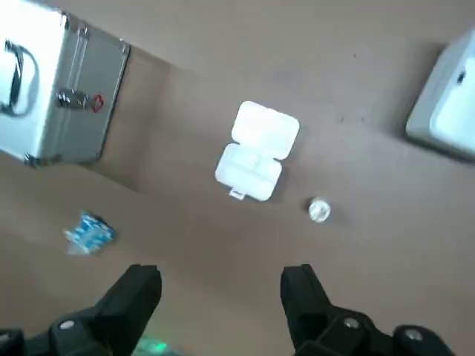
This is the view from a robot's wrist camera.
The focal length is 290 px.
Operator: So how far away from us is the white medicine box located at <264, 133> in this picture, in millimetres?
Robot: 504 mm from the camera.
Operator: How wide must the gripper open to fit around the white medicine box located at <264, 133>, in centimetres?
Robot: Approximately 9.9 cm.
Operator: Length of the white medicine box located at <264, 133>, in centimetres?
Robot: Around 16.6 cm, longest side.
